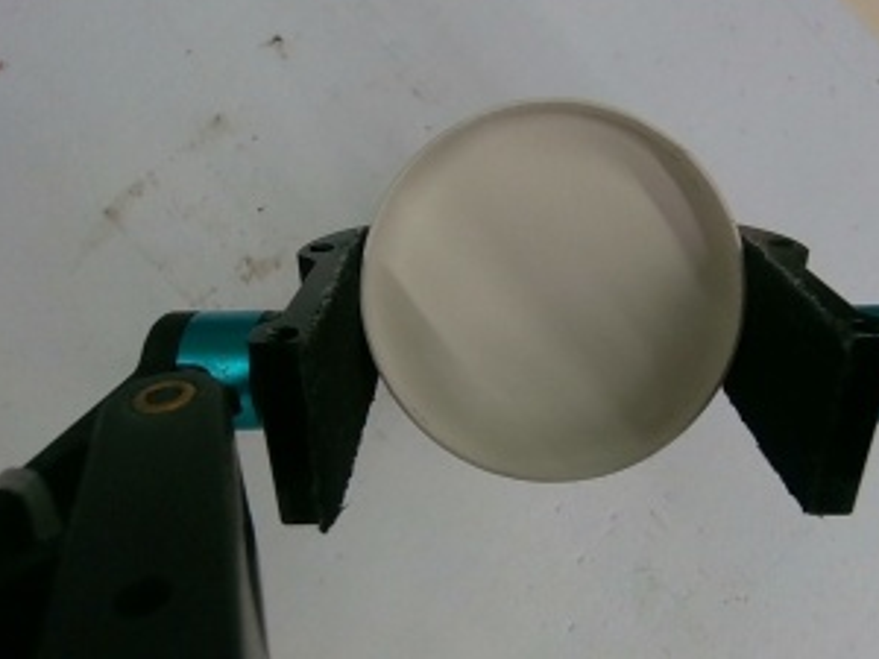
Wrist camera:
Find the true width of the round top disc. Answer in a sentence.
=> My estimate is 58 millimetres.
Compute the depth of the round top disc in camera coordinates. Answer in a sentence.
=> It's 99 millimetres away.
